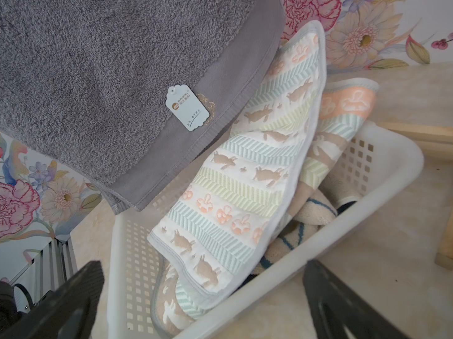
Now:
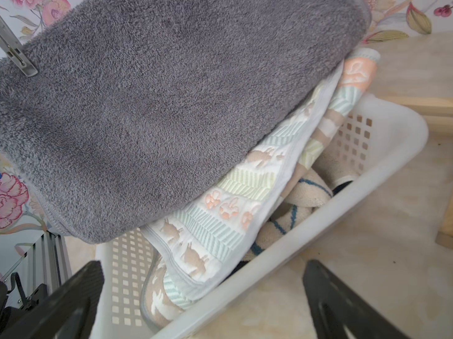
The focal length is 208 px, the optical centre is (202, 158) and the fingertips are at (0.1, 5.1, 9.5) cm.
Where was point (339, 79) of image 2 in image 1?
[342, 106]
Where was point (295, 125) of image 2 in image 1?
[299, 145]
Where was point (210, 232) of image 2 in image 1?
[222, 246]
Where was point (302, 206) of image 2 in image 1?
[309, 224]
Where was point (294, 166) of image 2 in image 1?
[296, 183]
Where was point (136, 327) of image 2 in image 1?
[148, 334]
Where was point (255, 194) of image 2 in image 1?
[265, 211]
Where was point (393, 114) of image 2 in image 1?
[392, 141]
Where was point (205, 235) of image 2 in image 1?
[217, 249]
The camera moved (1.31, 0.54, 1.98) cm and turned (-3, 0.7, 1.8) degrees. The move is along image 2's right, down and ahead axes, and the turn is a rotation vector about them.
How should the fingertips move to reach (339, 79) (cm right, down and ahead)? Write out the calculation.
Same point in image 1: (342, 106)
Lens distortion: small, but non-square pixels can throw off triangulation
Depth ≈ 20.8 cm
Right of the camera ≈ 13.7 cm
Down from the camera ≈ -7.4 cm
Offset = (right, down, depth) − fingertips = (13.7, -7.4, 20.8) − (0.1, 5.1, 9.5) = (13.6, -12.5, 11.3) cm
Between the fingers? no
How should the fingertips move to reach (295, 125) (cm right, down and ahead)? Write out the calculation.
Same point in image 1: (299, 145)
Lens distortion: small
Without the rotation = (299, 145) rotated by (3, -0.7, -1.8) degrees = (296, 131)
Shift in y = 131 − 125 = 6 px, too small to triangulate
Depth ≈ 20.7 cm
Right of the camera ≈ 9.3 cm
Down from the camera ≈ -3.0 cm
Offset = (right, down, depth) − fingertips = (9.3, -3.0, 20.7) − (0.1, 5.1, 9.5) = (9.2, -8.1, 11.2) cm
Between the fingers? no
